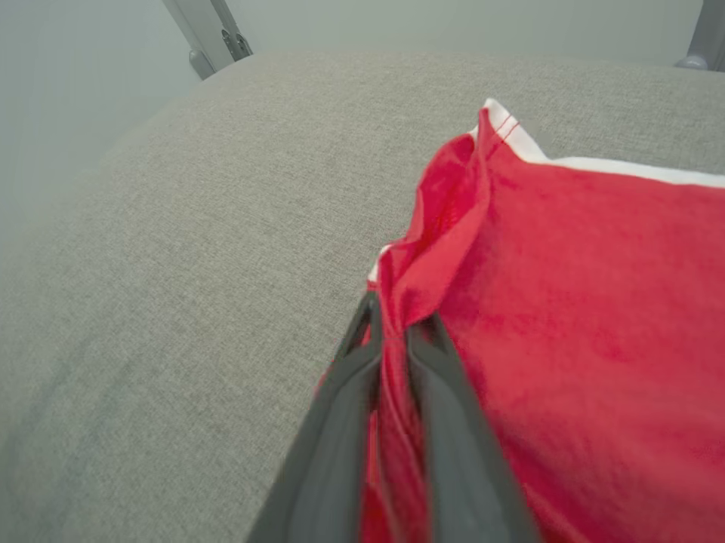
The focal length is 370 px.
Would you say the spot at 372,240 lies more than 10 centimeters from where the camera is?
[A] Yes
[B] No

[A] Yes

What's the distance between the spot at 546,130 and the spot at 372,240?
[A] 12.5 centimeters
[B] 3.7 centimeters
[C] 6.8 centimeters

[A] 12.5 centimeters

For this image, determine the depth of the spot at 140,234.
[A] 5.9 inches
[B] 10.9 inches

[B] 10.9 inches

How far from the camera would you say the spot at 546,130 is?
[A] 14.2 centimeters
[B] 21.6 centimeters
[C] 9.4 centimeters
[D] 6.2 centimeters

[B] 21.6 centimeters

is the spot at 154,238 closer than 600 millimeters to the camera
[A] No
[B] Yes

[B] Yes

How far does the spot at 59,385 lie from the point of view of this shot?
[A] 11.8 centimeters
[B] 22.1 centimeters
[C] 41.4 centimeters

[B] 22.1 centimeters

